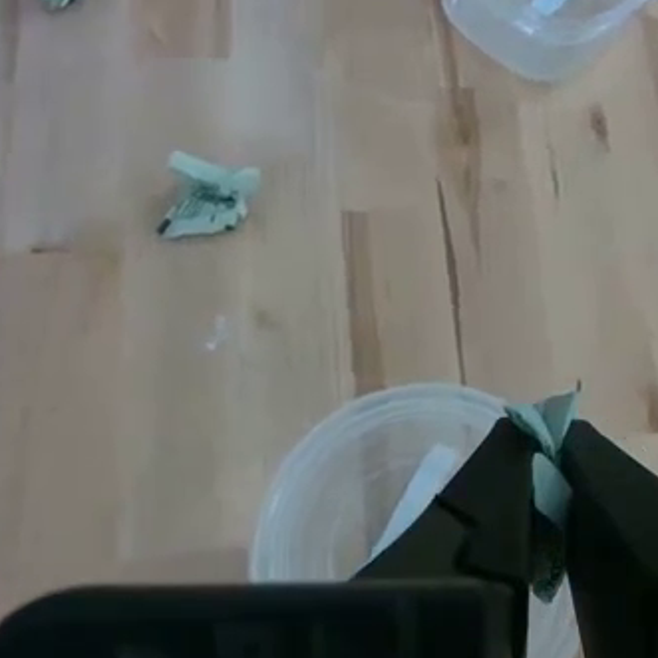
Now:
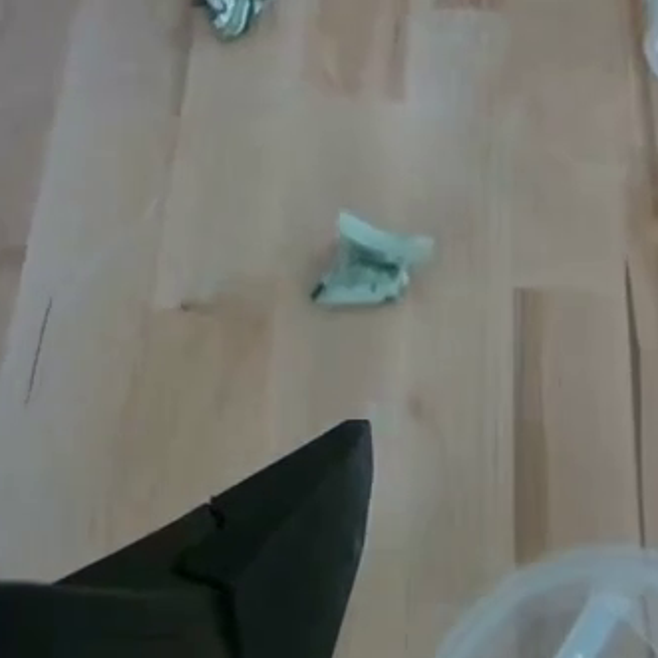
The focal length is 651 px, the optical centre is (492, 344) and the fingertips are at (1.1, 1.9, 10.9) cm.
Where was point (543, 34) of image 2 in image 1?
out of view
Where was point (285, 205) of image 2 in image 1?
[125, 155]
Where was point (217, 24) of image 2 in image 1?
out of view
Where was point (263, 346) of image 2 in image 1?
[116, 278]
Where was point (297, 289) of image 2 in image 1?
[144, 226]
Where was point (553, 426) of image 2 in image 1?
[385, 324]
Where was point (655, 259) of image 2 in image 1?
[463, 179]
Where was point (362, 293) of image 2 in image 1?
[204, 224]
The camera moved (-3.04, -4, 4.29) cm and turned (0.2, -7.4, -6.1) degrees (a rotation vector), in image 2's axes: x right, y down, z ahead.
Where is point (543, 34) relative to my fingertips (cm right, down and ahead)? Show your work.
Match in image 1: out of view, so can't triangulate
Depth ≈ 27.7 cm
Right of the camera = (x − centre x) × depth / focal length = (543 − 492) × 27.7 / 651 = 2.2 cm
Down from the camera = (y − centre y) × depth / focal length = (34 − 344) × 27.7 / 651 = -13.2 cm
Offset = (right, down, depth) − fingertips = (2.2, -13.2, 27.7) − (1.1, 1.9, 10.9) = (1.1, -15.1, 16.8) cm
Is that point where the fingertips would close? no
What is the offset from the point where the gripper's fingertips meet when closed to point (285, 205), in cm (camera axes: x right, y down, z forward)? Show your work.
Match in image 1: (125, 155)
Lens distortion: small
Without the rotation = (125, 155) rotated by (-0.2, 7.4, 6.1) degrees = (249, 137)
Parallax in y = 137 − 205 = -68 px
Pixels from centre = 137 − 344 = -207 px
Depth = (focal length × move down − pixels from centre × move ahead) / parallax = (651 × (-4) − (-207) × 4.29) / (-68) = (-2604 − (-888.03)) / (-68) = -1715.97 / (-68) = 25.2 cm
Right of the camera = (x − centre x) × depth / focal length = (285 − 492) × 25.2 / 651 = -8.0 cm
Down from the camera = (y − centre y) × depth / focal length = (205 − 344) × 25.2 / 651 = -5.4 cm
Offset = (right, down, depth) − fingertips = (-8.0, -5.4, 25.2) − (1.1, 1.9, 10.9) = (-9.1, -7.3, 14.3) cm
Is that point where the fingertips would close? no
